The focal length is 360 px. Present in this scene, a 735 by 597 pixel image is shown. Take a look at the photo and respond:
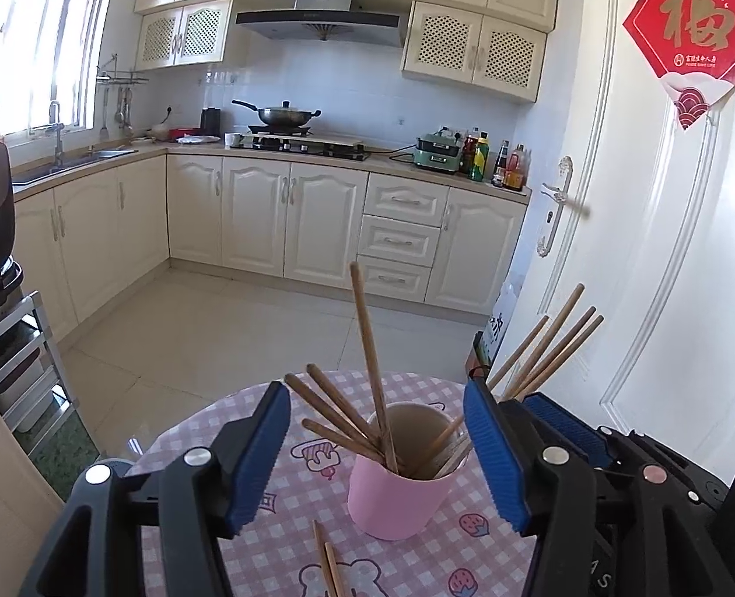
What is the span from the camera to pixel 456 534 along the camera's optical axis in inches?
10.79

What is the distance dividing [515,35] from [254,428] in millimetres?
2148

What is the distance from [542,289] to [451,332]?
3.632 ft

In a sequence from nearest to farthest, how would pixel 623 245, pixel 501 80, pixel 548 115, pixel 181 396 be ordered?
pixel 623 245
pixel 181 396
pixel 548 115
pixel 501 80

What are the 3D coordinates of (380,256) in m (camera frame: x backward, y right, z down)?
(-1.880, 0.065, -0.222)

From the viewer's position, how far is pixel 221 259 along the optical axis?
2.017 metres

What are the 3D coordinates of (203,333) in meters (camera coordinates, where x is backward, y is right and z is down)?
(-1.570, -0.769, 0.163)

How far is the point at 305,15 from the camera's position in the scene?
1.401 m

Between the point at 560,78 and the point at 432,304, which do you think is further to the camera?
the point at 432,304

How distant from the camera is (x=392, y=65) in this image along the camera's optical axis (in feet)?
6.078

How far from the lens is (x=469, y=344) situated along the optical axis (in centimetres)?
181.1

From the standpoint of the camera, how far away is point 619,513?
5.9 centimetres

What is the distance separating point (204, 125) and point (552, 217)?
7.212 feet

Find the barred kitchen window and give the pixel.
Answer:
[42, 34]

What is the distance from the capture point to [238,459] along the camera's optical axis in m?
0.079

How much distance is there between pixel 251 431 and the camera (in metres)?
0.090

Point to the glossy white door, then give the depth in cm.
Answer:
(666, 262), 40.4 cm

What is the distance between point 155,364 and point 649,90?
1.791m

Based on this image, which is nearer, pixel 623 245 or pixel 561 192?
pixel 623 245
